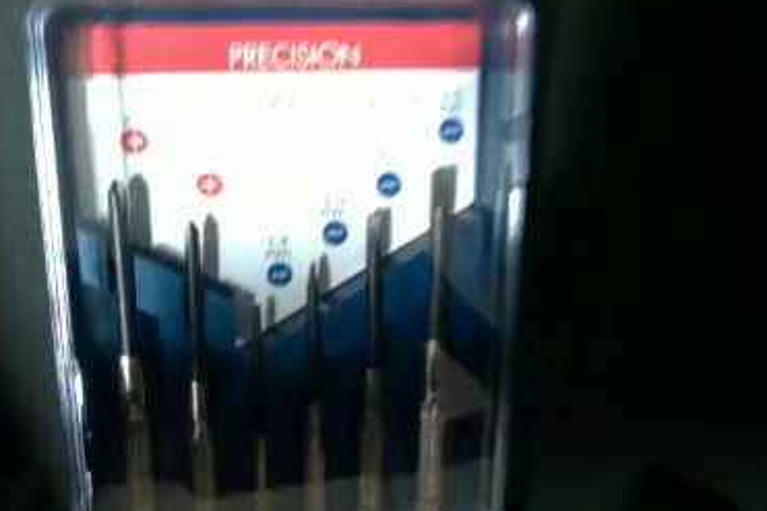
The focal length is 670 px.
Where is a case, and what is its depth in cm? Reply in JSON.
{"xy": [282, 129], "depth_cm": 10.8}
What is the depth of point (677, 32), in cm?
11.6
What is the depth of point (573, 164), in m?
0.119
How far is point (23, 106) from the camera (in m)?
0.105
